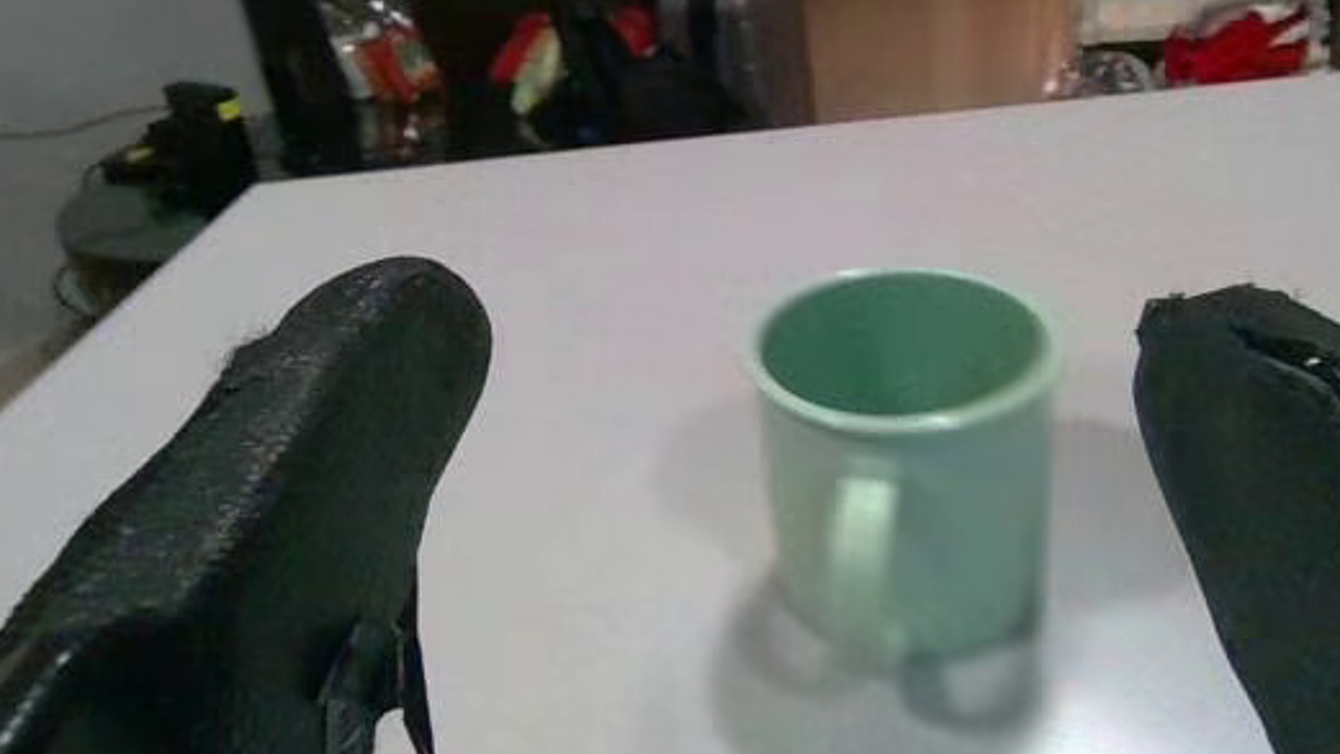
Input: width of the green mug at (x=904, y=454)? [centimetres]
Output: Close to 7.3 cm.
